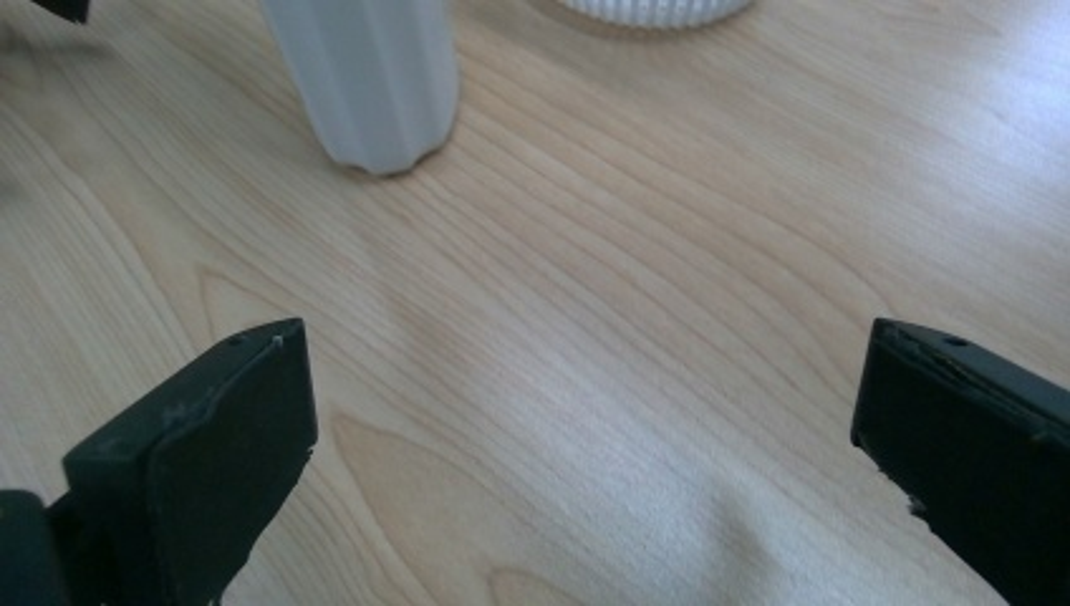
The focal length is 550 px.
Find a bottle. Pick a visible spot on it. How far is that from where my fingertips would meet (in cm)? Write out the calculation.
Where the fingertips would meet: at (577, 334), depth ≈ 11.2 cm
Bottle: at (369, 56), depth ≈ 15.7 cm
Ahead = object depth - fingertip depth = 15.7 - 11.2 = 4.5 cm
Right of the fingertips ≈ -5.6 cm
Down from the fingertips ≈ -7.7 cm
Total distance = √(ahead² + right² + down²) = √(4.5² + (-5.6)² + (-7.7)²) = 10.5 cm
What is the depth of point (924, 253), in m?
0.164
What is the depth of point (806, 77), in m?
0.211
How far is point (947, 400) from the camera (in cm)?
6.7
